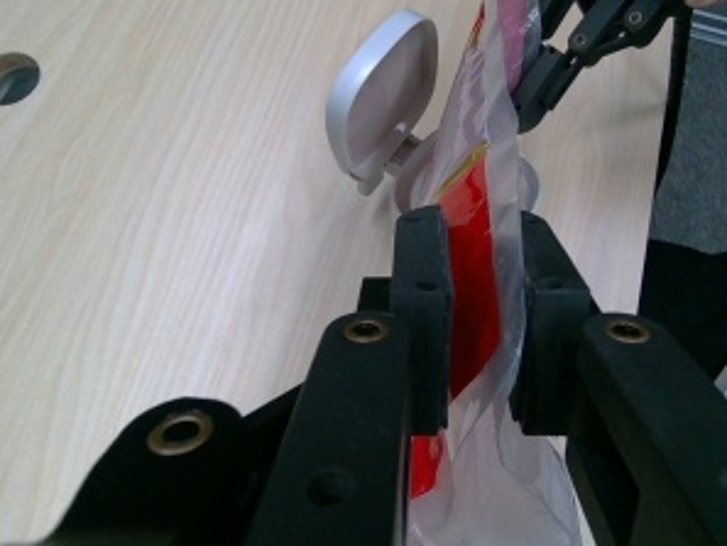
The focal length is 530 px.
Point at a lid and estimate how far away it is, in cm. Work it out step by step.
Location: (380, 94)
Opposite edges: (338, 160), (430, 22)
Apparent size = √((430 - 338)² + (160 - 22)²) = 166 px
Real size ≈ 7.5 cm
Distance from the camera = focal length × real size / apparent size = 530 × 7.5 / 166 = 23.9 cm
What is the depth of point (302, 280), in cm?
37.3
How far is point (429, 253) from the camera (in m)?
0.096
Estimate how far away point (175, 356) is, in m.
0.353
